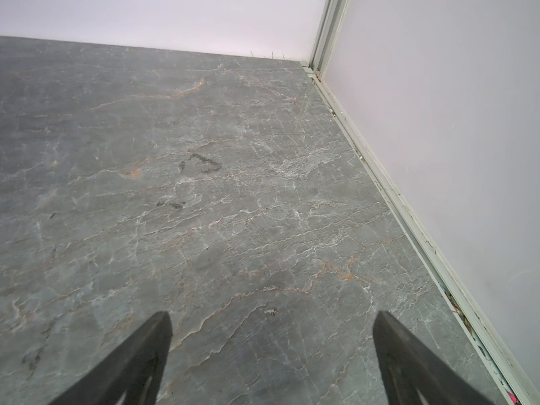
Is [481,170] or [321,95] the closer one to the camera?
[481,170]

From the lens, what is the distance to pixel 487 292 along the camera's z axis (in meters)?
0.276

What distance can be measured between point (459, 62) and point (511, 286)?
0.250 metres

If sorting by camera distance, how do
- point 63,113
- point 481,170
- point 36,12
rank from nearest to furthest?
point 481,170 → point 63,113 → point 36,12

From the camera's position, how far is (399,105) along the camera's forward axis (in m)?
0.356

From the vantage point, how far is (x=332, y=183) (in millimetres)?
307

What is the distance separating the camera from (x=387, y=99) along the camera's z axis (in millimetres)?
375

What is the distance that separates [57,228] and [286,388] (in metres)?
0.237

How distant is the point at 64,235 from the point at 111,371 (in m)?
0.203

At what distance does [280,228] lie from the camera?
0.253 meters

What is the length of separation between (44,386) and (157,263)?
0.094 m

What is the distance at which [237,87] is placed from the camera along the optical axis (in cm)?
39.8

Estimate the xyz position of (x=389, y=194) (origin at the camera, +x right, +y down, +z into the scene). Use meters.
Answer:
(0.181, -0.012, 0.342)

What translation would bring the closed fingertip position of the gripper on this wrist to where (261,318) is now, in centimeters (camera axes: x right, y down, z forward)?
(-0.7, 4.6, 10.3)

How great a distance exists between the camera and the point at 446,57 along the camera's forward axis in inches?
11.09

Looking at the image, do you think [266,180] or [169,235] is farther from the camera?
[266,180]

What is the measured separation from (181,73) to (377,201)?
0.377 m

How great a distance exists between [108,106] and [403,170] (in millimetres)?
451

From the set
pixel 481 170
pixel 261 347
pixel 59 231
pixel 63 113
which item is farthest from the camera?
pixel 63 113

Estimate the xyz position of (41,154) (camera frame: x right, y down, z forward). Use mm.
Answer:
(-253, -51, 252)

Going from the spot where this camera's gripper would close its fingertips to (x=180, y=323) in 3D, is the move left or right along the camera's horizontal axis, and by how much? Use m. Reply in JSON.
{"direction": "left", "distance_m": 0.072}

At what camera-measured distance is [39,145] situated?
0.258m

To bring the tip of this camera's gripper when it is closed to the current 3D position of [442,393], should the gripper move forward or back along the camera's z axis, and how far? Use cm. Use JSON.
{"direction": "back", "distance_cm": 3.6}

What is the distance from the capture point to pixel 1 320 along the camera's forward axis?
0.552ft

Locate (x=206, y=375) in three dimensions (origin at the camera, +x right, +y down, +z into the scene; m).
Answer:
(-0.047, 0.119, 0.171)

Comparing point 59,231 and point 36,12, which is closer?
point 59,231

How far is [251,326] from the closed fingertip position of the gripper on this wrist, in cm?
11.1
